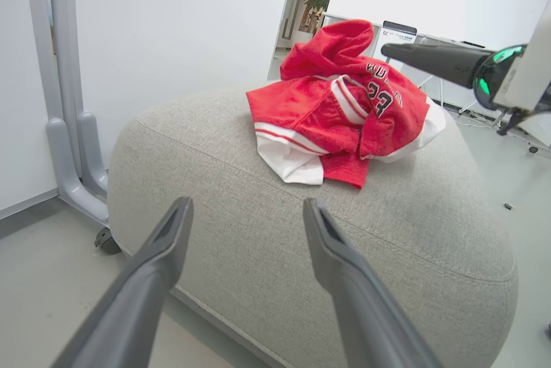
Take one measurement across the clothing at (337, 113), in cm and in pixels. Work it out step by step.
Real span ≈ 16.4 cm
Edge pixels: (272, 168), (392, 68)
Span in the image = √((392 − 272)² + (168 − 68)²) = 156 px
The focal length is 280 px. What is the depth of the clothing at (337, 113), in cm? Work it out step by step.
Distance from the camera = focal length × real span ÷ span in the image = 280 × 16.4 ÷ 156 = 29.4 cm
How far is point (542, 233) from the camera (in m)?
1.014
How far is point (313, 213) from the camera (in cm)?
9.7
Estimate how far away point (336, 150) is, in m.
0.291
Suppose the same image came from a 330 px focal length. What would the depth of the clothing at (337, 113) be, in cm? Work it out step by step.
Distance from the camera = focal length × real span ÷ span in the image = 330 × 16.4 ÷ 156 = 34.7 cm
